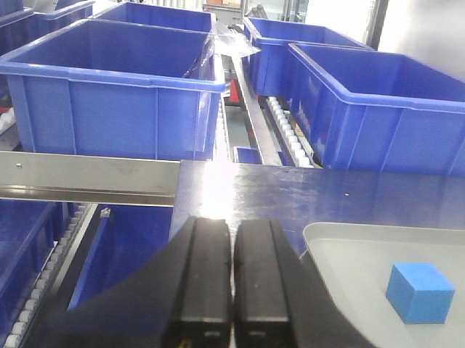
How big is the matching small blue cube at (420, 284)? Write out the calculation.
Actual span ≈ 5.1 cm
Endpoints: (420, 262), (420, 323)
Span in pixels = 323 - 262 = 61 px
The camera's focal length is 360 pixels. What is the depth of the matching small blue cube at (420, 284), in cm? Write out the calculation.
Depth = focal length · actual span / span in pixels = 360 · 5.1 / 61 = 30.1 cm
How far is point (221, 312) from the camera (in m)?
0.074
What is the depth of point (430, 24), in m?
0.965
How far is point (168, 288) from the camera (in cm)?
7.5
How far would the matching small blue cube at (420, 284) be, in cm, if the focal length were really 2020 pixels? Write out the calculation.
Depth = focal length · actual span / span in pixels = 2020 · 5.1 / 61 = 168.9 cm
